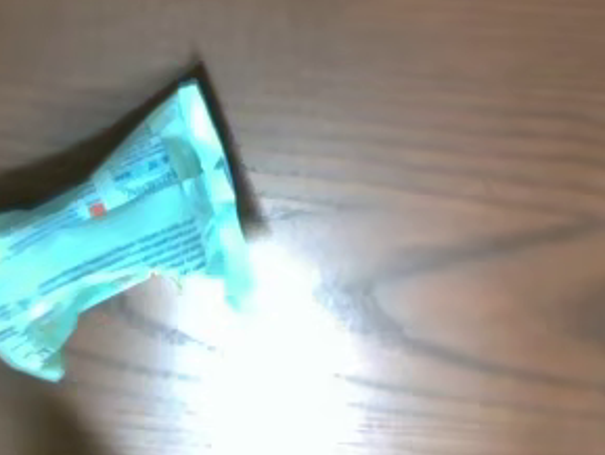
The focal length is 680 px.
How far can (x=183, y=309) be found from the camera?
0.29m

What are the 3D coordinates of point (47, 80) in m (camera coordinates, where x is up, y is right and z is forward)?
(0.056, -0.097, 0.246)

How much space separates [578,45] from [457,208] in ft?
0.25

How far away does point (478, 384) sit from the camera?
1.021ft

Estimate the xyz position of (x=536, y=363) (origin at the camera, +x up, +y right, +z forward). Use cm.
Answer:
(-5.7, 9.8, 30.9)

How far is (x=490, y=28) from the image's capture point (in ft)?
0.84

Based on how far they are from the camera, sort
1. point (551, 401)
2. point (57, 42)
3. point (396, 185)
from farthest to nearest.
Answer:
point (551, 401) → point (396, 185) → point (57, 42)

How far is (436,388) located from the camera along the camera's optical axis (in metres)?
0.31

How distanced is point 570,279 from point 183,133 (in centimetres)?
17.0

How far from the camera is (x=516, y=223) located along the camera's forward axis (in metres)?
0.28

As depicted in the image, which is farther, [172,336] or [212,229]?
[172,336]

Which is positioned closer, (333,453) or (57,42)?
(57,42)

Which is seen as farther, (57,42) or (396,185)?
(396,185)

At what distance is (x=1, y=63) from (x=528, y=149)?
20.5 cm

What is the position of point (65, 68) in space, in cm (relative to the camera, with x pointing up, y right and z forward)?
(6.0, -9.0, 24.5)

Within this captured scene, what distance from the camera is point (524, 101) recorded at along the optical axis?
10.48 inches

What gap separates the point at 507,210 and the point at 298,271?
0.283 feet

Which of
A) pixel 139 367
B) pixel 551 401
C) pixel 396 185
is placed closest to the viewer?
pixel 396 185

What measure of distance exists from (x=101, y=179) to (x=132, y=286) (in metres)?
0.07

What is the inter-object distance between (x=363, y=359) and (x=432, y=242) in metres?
0.06

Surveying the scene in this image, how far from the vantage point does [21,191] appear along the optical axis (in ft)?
0.86

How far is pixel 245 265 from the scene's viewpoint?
24.9 cm

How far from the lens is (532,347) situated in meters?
0.31
